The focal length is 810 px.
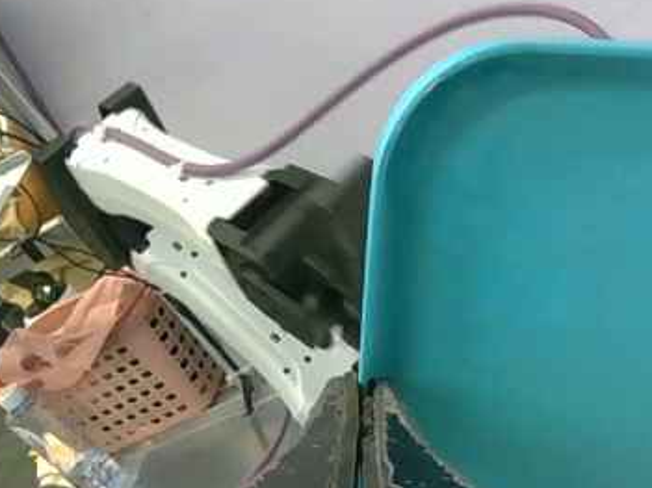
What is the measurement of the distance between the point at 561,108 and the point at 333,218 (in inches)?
10.16

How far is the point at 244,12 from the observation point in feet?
2.680

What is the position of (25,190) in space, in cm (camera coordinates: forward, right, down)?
(87.0, -31.5, -5.5)

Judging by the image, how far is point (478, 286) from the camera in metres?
0.143

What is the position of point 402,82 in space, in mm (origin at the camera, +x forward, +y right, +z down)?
(830, 79, -163)

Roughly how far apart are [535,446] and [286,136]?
0.739 meters

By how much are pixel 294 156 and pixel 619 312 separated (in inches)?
29.84

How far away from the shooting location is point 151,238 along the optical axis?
0.612 meters

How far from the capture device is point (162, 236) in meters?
0.612

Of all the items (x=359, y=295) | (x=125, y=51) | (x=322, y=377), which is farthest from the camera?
(x=125, y=51)

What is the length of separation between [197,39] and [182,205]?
0.400 meters

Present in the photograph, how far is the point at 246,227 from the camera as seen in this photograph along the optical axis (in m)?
0.454

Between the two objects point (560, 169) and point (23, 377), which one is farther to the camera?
point (23, 377)

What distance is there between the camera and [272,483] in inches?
3.63

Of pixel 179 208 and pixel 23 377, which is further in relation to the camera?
pixel 23 377

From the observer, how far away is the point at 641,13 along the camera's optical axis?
0.765 m

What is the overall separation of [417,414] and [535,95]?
61 millimetres

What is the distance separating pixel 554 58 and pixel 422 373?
60 mm

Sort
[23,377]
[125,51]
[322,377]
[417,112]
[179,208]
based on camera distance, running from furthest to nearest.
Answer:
[23,377], [125,51], [322,377], [179,208], [417,112]

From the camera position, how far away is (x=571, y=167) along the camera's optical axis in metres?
0.136

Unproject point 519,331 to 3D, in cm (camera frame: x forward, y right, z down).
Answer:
(14.6, 3.6, 1.6)

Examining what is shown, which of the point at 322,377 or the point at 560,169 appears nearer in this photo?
the point at 560,169

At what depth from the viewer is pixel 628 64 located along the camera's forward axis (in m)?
0.130
